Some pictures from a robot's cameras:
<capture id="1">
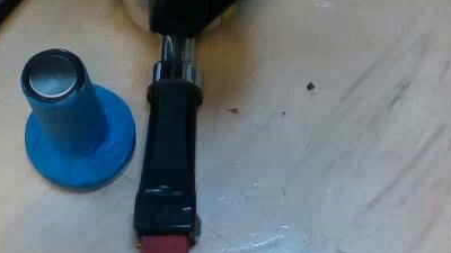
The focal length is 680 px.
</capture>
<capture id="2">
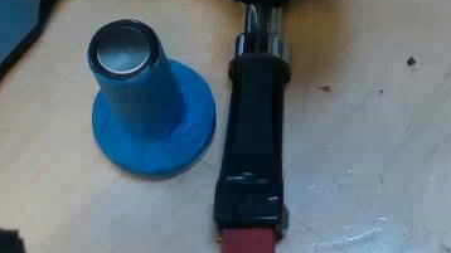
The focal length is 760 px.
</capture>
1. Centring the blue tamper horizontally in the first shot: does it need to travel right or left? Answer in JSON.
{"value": "right"}
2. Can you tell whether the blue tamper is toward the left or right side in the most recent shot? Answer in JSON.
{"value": "left"}
